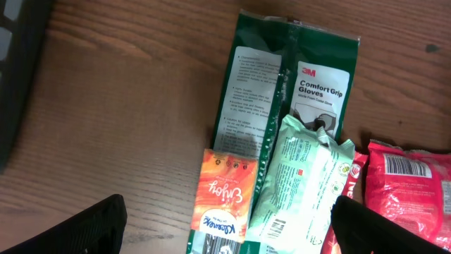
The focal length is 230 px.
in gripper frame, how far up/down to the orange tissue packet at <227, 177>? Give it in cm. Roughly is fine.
Down: 6 centimetres
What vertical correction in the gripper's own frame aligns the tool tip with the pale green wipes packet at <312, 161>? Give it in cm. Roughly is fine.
Down: 5 centimetres
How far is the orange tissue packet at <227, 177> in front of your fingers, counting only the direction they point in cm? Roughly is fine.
Approximately 9 centimetres
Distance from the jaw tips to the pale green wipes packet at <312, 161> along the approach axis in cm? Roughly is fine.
Approximately 11 centimetres
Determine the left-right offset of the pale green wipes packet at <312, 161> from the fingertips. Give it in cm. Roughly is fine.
Right: 8 centimetres
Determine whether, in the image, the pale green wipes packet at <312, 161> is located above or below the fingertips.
Above
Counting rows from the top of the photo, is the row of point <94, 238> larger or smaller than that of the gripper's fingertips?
Larger
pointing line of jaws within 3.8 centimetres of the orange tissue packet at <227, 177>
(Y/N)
N
